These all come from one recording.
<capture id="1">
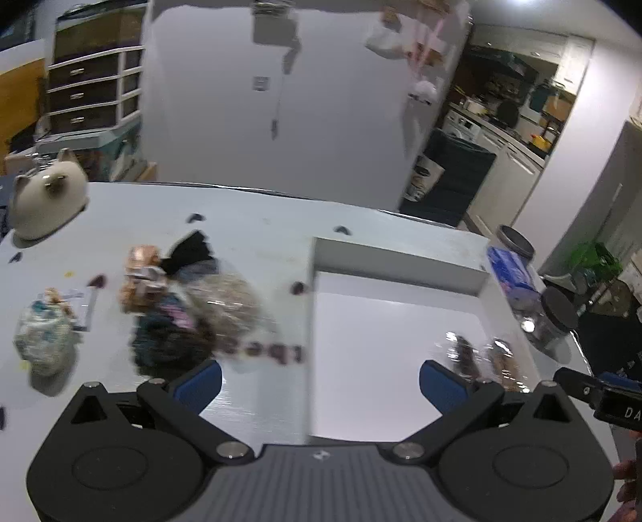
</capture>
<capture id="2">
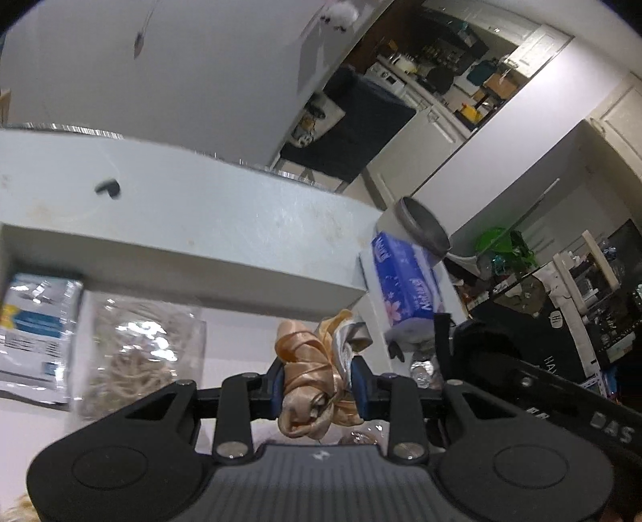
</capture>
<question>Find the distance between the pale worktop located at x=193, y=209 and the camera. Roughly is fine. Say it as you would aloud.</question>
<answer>twenty-eight centimetres</answer>
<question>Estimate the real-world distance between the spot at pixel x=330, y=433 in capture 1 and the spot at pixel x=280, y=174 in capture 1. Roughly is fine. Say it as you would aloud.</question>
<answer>one hundred eleven centimetres</answer>
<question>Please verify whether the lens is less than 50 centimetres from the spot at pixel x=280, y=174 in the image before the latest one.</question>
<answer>no</answer>
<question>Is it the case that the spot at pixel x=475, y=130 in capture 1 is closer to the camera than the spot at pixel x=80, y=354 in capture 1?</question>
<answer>no</answer>
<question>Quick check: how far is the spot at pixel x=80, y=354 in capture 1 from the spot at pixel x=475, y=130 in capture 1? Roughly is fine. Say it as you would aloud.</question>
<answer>three hundred three centimetres</answer>
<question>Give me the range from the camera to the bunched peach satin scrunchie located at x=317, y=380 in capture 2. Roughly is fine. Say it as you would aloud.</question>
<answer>thirteen centimetres</answer>
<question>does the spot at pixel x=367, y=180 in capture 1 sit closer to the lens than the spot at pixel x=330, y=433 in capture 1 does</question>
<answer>no</answer>
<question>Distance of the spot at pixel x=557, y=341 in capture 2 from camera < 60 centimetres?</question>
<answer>no</answer>
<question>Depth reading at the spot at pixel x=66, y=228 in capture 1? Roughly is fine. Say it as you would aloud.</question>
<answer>thirty-nine centimetres</answer>
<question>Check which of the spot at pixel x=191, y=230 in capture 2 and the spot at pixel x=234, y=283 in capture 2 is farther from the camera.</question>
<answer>the spot at pixel x=191, y=230 in capture 2</answer>
